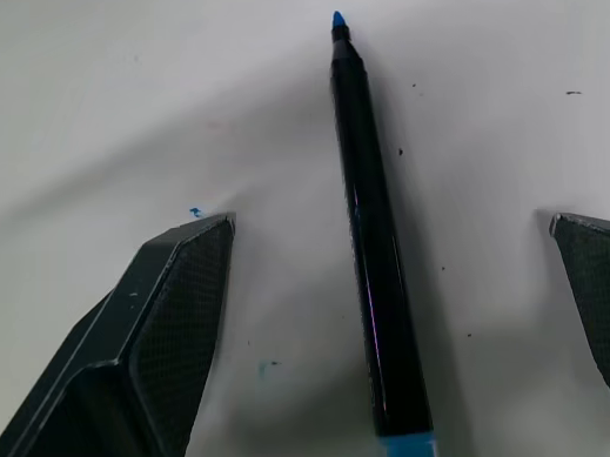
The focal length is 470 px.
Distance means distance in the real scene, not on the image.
The direct distance between the point at (214, 365) and the point at (524, 450) works out to 0.064 metres.
The depth of the point at (156, 207) is 0.111 metres.
The point at (214, 365) sits 0.099 metres from the camera.
Along the camera's viewing axis, the point at (524, 450) is 0.089 metres out.
The distance between the lens and the point at (336, 240) is 0.104 metres.
The camera sees the point at (397, 126) at a depth of 0.110 metres.
In camera coordinates, the point at (360, 64) has a depth of 0.109 metres.
